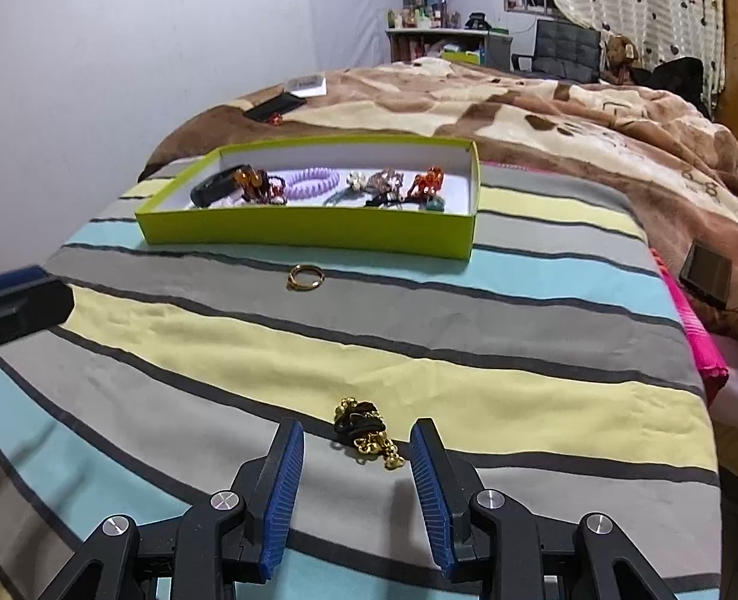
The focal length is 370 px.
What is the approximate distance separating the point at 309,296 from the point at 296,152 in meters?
0.215

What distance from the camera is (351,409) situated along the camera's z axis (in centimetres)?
14.5

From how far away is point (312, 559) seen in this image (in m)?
0.106

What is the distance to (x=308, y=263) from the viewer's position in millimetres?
240

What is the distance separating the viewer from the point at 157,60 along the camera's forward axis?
1.125 m

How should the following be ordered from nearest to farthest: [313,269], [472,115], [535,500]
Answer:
1. [535,500]
2. [313,269]
3. [472,115]

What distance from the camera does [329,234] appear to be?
0.798 ft

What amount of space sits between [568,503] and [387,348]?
0.359 feet

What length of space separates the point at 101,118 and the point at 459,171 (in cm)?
148.2

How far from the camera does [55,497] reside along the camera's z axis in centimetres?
11.4

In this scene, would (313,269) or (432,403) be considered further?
(313,269)

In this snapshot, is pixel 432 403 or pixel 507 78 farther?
pixel 507 78

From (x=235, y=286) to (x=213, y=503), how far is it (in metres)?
0.174

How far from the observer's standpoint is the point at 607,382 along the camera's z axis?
0.491 feet

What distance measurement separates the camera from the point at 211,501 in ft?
0.230

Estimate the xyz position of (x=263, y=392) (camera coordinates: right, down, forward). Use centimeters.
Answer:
(-4.9, 4.2, 16.4)

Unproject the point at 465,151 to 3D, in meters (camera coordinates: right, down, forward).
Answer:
(0.090, -0.140, 0.320)

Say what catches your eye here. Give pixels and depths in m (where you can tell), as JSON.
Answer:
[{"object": "lime-green box", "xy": [309, 234], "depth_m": 0.247}, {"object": "black-and-gold bell trinket", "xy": [366, 433], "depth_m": 0.139}, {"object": "gold ring", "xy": [305, 277]}, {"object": "dark card", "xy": [706, 276]}]
